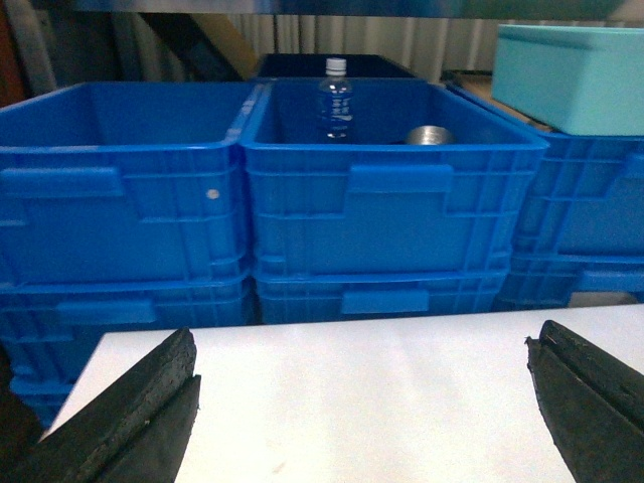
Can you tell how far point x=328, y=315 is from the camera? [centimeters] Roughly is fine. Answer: 50 centimeters
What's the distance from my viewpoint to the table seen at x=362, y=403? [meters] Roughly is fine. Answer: 0.39 meters
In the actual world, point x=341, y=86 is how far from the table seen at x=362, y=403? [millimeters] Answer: 508 millimeters
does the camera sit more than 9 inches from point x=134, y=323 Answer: Yes
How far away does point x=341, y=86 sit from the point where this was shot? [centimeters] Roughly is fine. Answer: 67 centimeters
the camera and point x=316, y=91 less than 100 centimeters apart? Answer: Yes
